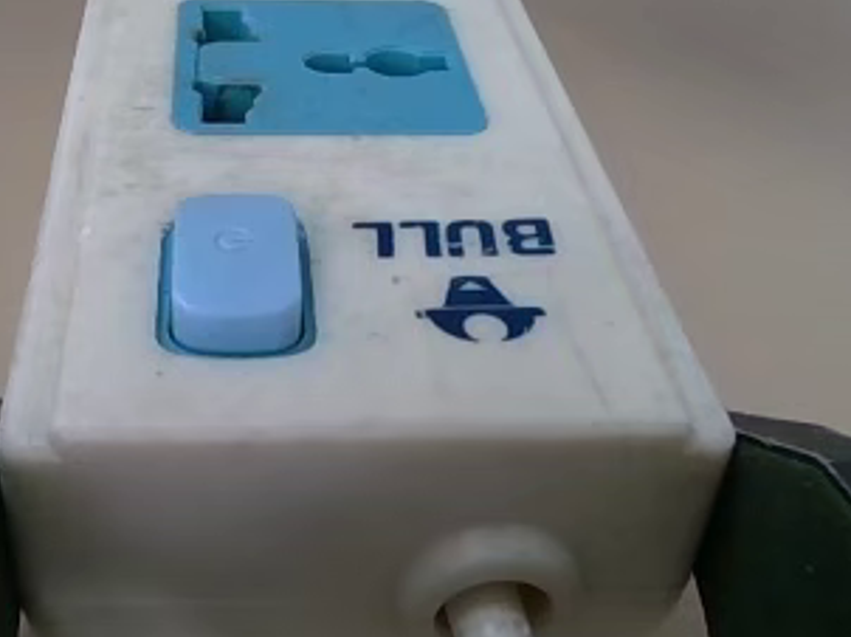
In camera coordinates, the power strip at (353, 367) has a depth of 84 millimetres.
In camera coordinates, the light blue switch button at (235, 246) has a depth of 89 millimetres.
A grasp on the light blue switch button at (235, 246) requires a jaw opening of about 10 millimetres.
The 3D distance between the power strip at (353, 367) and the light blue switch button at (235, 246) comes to 14 millimetres.
